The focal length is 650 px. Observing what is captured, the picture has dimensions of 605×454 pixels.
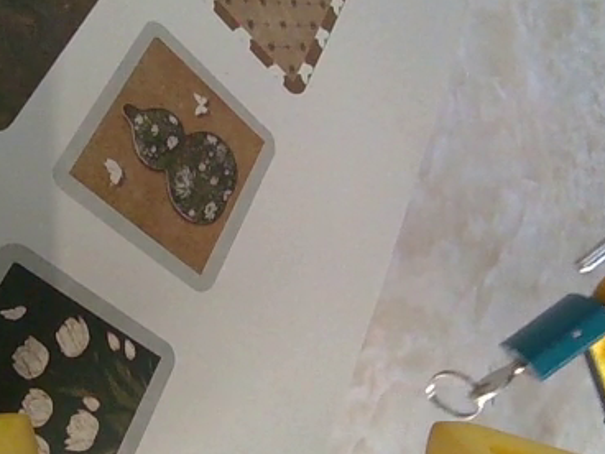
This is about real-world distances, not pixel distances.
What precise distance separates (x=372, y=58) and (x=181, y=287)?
8.4cm

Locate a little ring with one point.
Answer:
(454, 392)

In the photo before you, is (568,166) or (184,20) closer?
(184,20)

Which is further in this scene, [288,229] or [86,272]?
[288,229]

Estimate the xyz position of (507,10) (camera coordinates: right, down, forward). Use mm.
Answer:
(131, -139, 431)

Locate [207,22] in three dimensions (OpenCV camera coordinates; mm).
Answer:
(-19, -41, 128)

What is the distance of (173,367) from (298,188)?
49mm

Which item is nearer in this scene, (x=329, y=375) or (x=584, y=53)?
(x=329, y=375)

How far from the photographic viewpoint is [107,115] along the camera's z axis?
0.361 feet

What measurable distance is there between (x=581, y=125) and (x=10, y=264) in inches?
18.97

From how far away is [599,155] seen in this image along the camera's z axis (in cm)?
52.1

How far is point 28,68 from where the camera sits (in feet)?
0.327

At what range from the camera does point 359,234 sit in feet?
0.520

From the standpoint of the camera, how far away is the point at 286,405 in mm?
138

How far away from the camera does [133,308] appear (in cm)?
11.1

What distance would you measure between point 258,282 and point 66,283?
0.043 m

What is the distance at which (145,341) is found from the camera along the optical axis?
0.113m

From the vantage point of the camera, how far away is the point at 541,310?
420 millimetres
